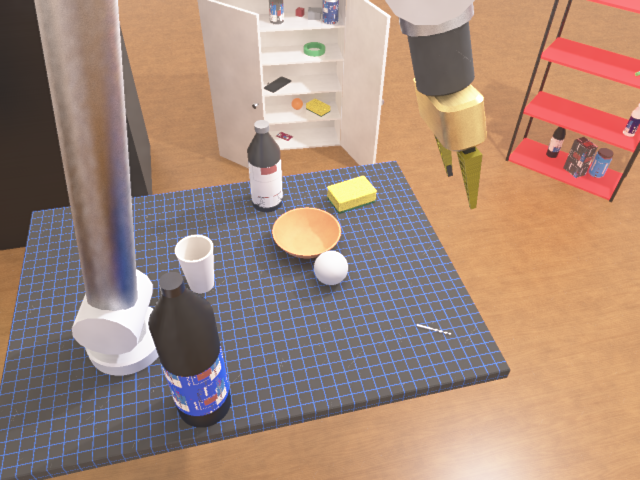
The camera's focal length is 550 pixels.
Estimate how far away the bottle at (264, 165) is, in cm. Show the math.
Physical size ≈ 6.5 cm
Edge pixels: (249, 167), (280, 164)
Apparent size = sqrt((280 - 249)^2 + (167 - 164)^2) = 31 px
Distance = focal length * physical size / apparent size = 550 * 6.5 / 31 = 115.3 cm
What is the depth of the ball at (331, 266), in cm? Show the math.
Physical size ≈ 6.3 cm
Edge pixels: (331, 251), (331, 284)
Apparent size = 284 - 251 = 33 px
Distance = focal length * physical size / apparent size = 550 * 6.3 / 33 = 105.0 cm
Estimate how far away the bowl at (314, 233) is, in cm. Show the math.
Physical size ≈ 14.0 cm
Edge pixels: (273, 233), (340, 233)
Apparent size = 340 - 273 = 67 px
Distance = focal length * physical size / apparent size = 550 * 14.0 / 67 = 114.9 cm
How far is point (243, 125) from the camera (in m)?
2.69
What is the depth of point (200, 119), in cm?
319.1
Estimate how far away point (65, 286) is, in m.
1.09
